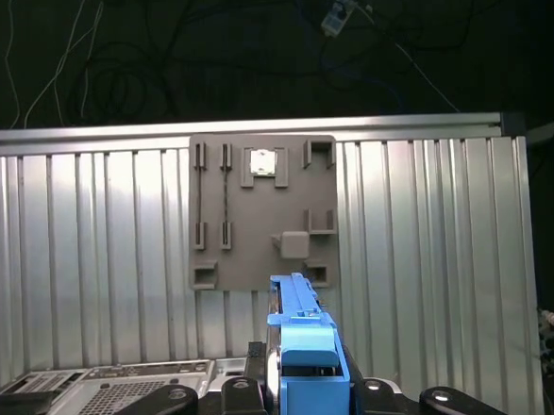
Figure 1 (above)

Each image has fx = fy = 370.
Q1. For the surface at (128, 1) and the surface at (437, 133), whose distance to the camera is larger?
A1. Of the surface at (128, 1) and the surface at (437, 133), the camera is farther from the surface at (128, 1).

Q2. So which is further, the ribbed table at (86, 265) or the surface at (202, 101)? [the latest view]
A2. Depth comparison of the ribbed table at (86, 265) and the surface at (202, 101): the farther is the surface at (202, 101).

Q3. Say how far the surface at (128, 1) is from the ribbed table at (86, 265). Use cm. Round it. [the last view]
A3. A straight line from the surface at (128, 1) to the ribbed table at (86, 265) would be 124 cm long.

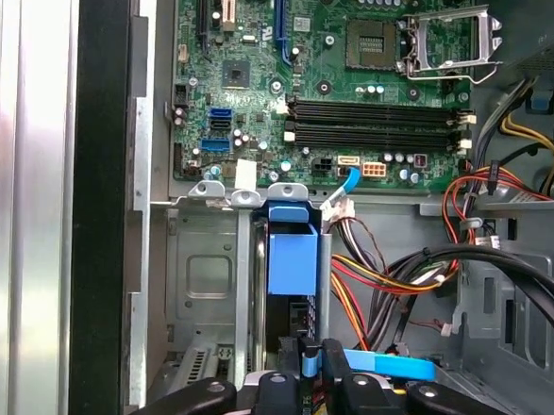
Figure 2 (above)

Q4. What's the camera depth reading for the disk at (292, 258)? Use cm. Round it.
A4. The distance from the camera to the disk at (292, 258) is 16 cm.

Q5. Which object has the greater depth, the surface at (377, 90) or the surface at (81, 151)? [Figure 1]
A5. Of the pair the surface at (377, 90) and the surface at (81, 151), the one farther out is the surface at (377, 90).

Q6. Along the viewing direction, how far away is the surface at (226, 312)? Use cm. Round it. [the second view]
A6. Looking through the camera, the surface at (226, 312) is about 32 cm away.

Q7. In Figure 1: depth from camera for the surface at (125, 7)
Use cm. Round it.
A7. The distance from the camera to the surface at (125, 7) is 138 cm.

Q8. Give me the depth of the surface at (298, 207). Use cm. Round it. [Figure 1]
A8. In camera coordinates, the surface at (298, 207) has a depth of 53 cm.

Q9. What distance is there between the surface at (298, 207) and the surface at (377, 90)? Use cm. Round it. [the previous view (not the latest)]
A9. Going straight from the surface at (298, 207) to the surface at (377, 90) covers 106 cm.

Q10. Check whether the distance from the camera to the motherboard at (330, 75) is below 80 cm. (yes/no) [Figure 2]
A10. yes

